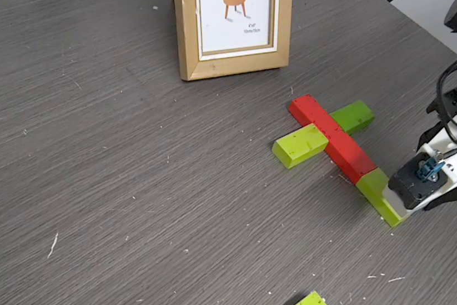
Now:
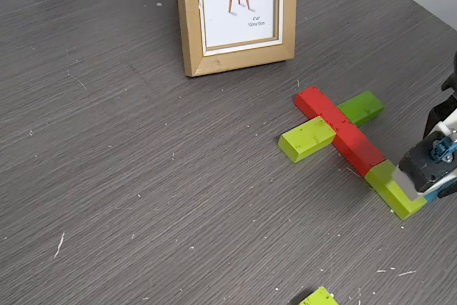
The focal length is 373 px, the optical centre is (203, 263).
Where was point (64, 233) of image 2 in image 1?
[58, 233]
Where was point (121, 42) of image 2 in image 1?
[117, 44]
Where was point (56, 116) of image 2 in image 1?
[50, 116]
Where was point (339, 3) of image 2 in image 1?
[332, 13]
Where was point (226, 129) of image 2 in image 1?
[220, 134]
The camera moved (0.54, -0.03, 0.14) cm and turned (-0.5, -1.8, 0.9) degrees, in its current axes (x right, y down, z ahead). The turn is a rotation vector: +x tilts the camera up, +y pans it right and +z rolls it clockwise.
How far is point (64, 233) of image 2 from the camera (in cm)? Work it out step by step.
In image 1: (58, 233)
Lens distortion: small
Without the rotation = (58, 233) rotated by (0.5, 1.8, -0.9) degrees = (71, 232)
Disparity in x = 71 - 64 = 7 px, too small to triangulate
Depth by eye ≈ 32.3 cm
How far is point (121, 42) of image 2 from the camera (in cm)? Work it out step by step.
In image 1: (117, 44)
Lens distortion: small, but non-square pixels can throw off triangulation
Depth by eye ≈ 45.3 cm
